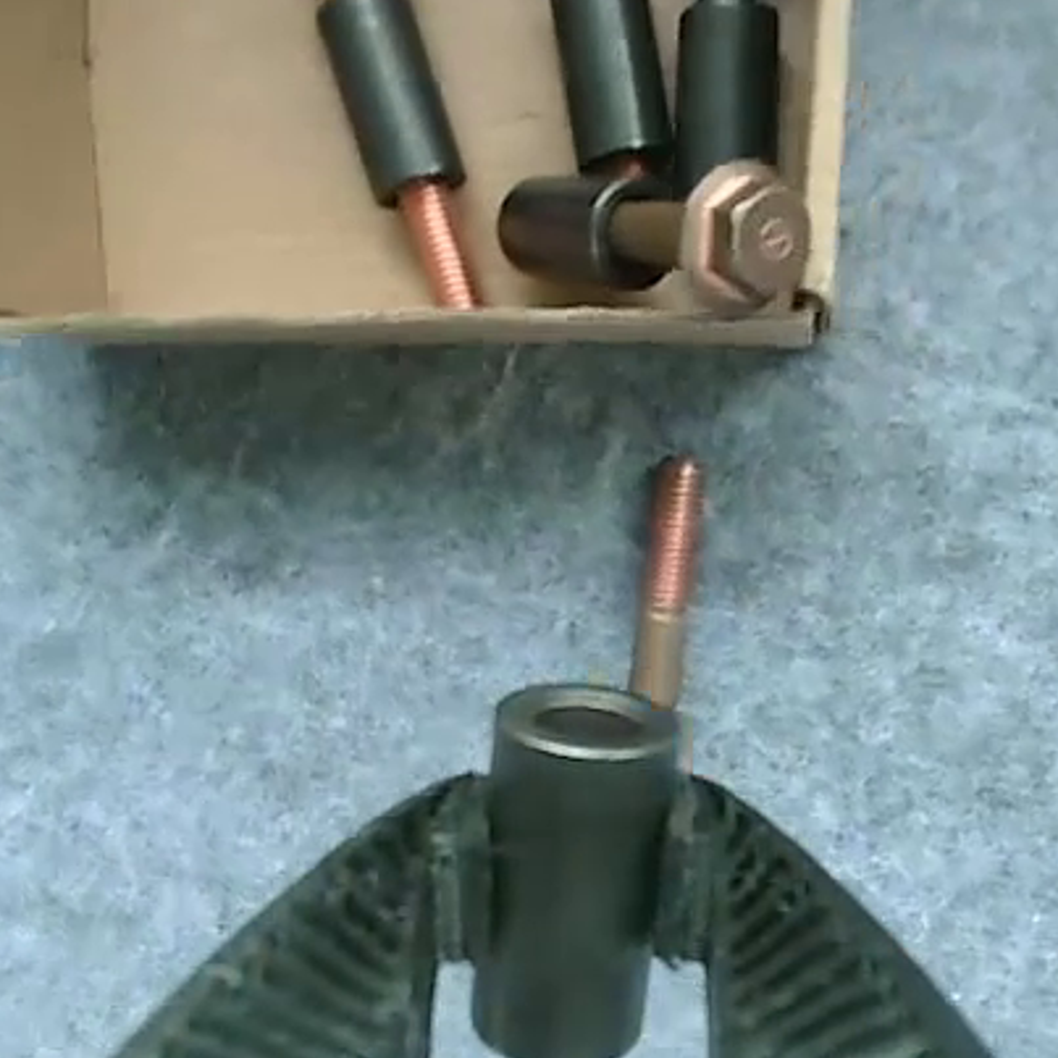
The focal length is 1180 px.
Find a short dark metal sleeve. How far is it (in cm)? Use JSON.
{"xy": [366, 22], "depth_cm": 21.1}
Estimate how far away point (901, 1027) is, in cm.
9.0
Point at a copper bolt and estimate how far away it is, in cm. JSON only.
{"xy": [676, 507], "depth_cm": 22.2}
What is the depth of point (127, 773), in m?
0.253
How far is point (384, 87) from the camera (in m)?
0.212
